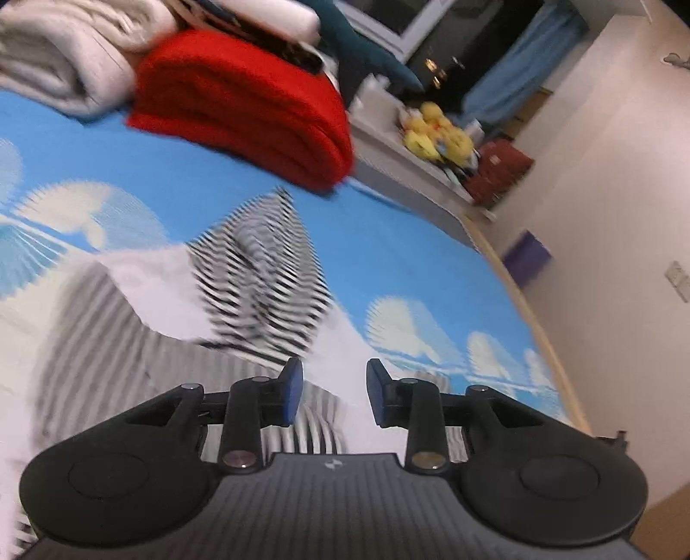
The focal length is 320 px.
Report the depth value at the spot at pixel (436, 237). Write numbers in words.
One thousand ninety-three millimetres

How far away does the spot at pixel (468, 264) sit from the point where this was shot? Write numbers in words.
One thousand ninety-seven millimetres

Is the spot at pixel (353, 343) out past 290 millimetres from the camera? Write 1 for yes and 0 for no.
1

